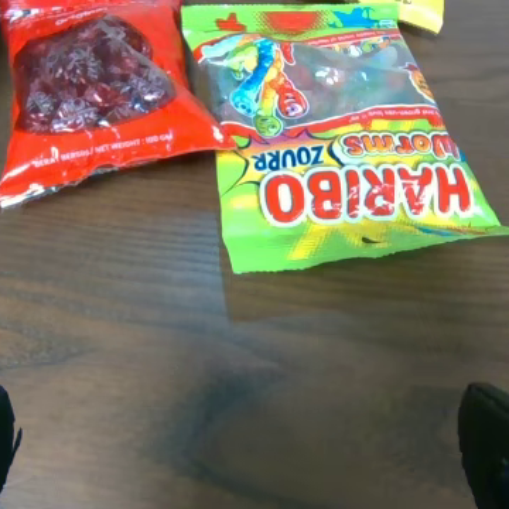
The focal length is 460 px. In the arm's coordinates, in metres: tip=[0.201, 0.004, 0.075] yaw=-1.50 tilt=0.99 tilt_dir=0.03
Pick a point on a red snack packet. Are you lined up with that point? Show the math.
Red snack packet: at (109, 113)
Going straight down, the gripper lands at: (215, 471)
Error right in the image: about -0.055 m
Error up in the image: about 0.149 m
Image right, in the arm's axes = (cos(yaw), sin(yaw)) = (cos(-1.50), sin(-1.50)) = (0.071, -0.997)
Image up, in the arm's axes = (-sin(yaw), cos(yaw)) = (0.997, 0.071)
Move = error right * image right + error up * image up = -0.055 * (0.071, -0.997) + 0.149 * (0.997, 0.071) = (0.145, 0.065) m
New position = tip + move = (0.201, 0.004) + (0.145, 0.065) = (0.346, 0.069) m
Length of the move = sqrt(0.145^2 + 0.065^2) = 0.159 m
Lined up (within 0.02 m)? 0.159 >= 0.02, so no
